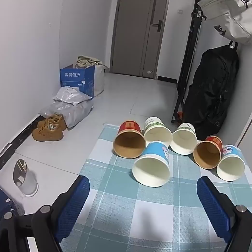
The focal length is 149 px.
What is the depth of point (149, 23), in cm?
193.1
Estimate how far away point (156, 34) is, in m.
2.048
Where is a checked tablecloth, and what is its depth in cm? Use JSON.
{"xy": [143, 228], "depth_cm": 21.4}
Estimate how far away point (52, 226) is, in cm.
5.7
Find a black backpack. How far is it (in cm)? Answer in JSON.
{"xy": [213, 91], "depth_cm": 53.8}
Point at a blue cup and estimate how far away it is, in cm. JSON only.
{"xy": [152, 164], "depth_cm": 27.5}
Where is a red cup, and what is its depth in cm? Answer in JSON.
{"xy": [130, 139], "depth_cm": 36.9}
